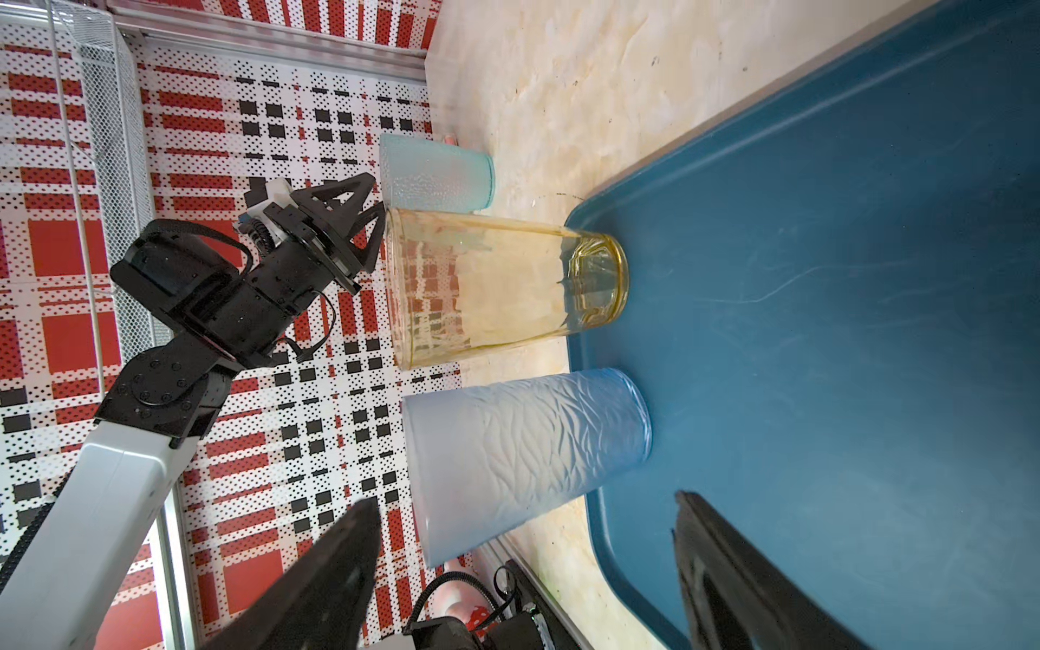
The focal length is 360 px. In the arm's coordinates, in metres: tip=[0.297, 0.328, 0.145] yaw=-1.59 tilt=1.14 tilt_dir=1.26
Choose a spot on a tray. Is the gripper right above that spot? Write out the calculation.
Tray: at (825, 335)
Going straight down, the gripper lands at: (810, 424)
Gap right in the image ≈ 0.000 m
Gap up in the image ≈ 0.035 m
Image right, in the arm's axes = (cos(yaw), sin(yaw)) = (cos(-1.59), sin(-1.59)) = (-0.019, -1.000)
Image up, in the arm's axes = (-sin(yaw), cos(yaw)) = (1.000, -0.019)
Move = gap right · image right + gap up · image up = 0.000 · (-0.019, -1.000) + 0.035 · (1.000, -0.019) = (0.035, -0.001) m
Goal = tip + move = (0.297, 0.328) + (0.035, -0.001) = (0.332, 0.327) m
Length of the move = √(0.035² + (-0.001)²) = 0.035 m
Lined up (within 0.02 m)? 0.035 ≥ 0.02, so no
